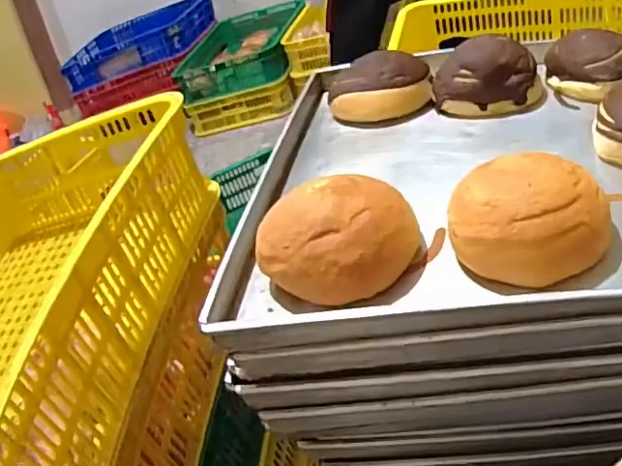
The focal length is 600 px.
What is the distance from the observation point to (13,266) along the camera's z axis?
2.682 feet

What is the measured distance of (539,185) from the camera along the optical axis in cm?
36.1

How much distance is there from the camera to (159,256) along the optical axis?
620 millimetres

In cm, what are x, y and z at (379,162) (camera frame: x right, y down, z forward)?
(6.2, -6.6, 55.6)

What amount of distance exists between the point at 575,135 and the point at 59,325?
0.479 meters

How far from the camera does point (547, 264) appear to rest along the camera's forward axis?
1.162 feet

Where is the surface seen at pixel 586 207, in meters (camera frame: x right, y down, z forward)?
(0.176, -0.020, 0.358)

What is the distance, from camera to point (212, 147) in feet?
7.637

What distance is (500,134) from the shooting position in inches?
21.60

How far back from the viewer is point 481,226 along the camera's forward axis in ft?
1.209

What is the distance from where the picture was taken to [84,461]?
459mm

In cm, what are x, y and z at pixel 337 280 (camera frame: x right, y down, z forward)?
(1.8, 3.1, 39.6)

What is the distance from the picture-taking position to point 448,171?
0.515 metres
